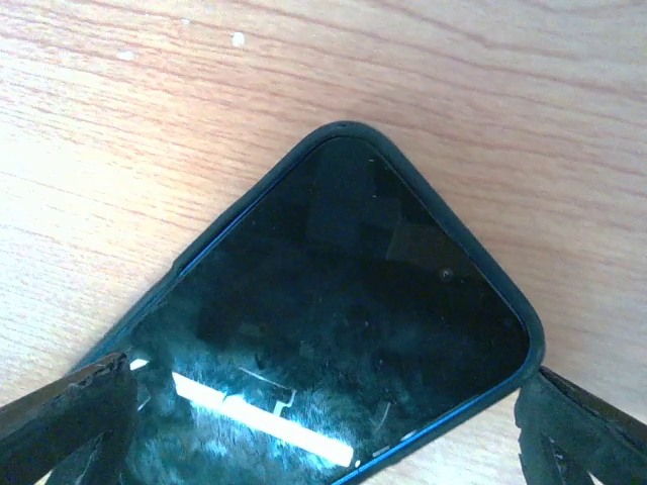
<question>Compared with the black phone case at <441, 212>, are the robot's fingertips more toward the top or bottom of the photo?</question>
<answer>bottom</answer>
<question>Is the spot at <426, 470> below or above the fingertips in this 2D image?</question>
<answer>below</answer>
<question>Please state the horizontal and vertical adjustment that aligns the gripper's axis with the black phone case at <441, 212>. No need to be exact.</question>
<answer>3 centimeters to the right, then 4 centimeters up</answer>
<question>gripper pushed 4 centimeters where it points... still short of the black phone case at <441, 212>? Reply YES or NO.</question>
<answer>NO</answer>
